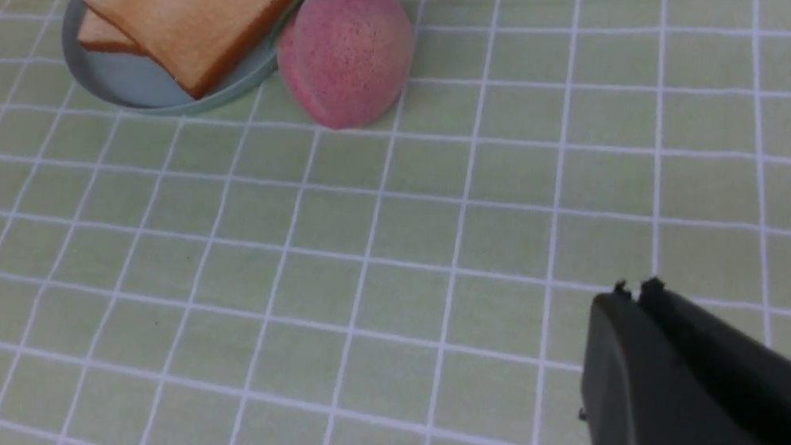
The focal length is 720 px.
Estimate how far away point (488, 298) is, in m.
0.36
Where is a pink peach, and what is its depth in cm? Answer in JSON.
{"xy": [346, 42], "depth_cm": 38.1}
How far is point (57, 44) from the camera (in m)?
0.54
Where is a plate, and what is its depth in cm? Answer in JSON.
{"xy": [123, 78], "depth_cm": 49.5}
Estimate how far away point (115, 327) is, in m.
0.41
